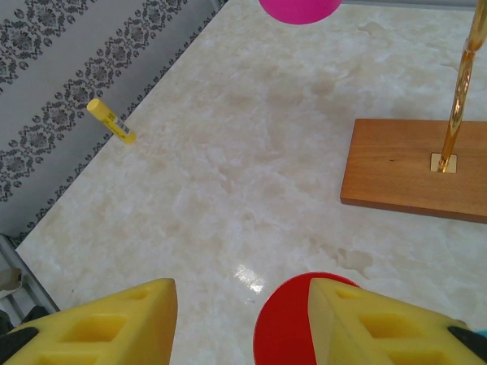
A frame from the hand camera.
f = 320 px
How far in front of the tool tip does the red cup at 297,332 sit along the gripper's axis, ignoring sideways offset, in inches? 2.8 in
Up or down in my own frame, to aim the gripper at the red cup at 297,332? Down
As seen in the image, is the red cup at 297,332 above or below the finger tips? Below
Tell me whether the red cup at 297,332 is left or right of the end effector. Right
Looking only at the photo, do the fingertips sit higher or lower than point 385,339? Higher
